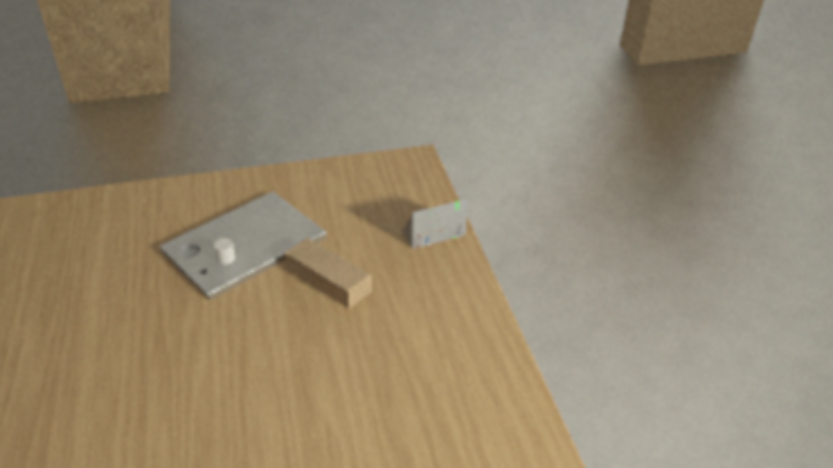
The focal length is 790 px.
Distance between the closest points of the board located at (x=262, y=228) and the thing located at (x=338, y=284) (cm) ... 1 centimeter
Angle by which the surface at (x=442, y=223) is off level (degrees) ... 90°
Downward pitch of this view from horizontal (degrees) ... 39°
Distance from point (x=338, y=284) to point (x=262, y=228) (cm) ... 13 centimeters
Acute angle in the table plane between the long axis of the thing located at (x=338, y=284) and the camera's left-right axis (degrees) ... 39°
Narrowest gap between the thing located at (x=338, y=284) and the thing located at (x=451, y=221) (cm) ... 7 centimeters
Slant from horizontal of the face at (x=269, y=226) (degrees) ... 0°
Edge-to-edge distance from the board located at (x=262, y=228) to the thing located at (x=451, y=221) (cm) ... 8 centimeters
